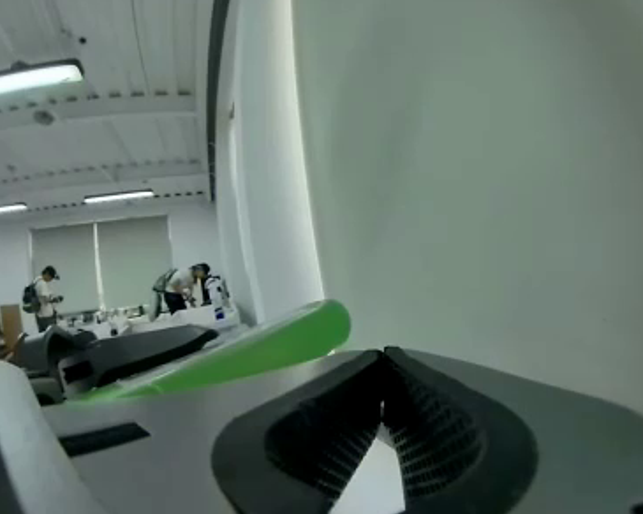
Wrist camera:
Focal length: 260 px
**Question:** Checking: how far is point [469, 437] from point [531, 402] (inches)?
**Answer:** 0.8 in

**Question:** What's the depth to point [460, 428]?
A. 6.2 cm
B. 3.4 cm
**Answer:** A

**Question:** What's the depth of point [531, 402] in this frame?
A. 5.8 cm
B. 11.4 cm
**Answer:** A

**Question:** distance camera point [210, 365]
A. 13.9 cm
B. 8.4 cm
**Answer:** A

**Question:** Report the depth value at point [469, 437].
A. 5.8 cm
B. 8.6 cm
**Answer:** A

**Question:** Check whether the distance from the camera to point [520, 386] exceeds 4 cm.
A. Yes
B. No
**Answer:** A

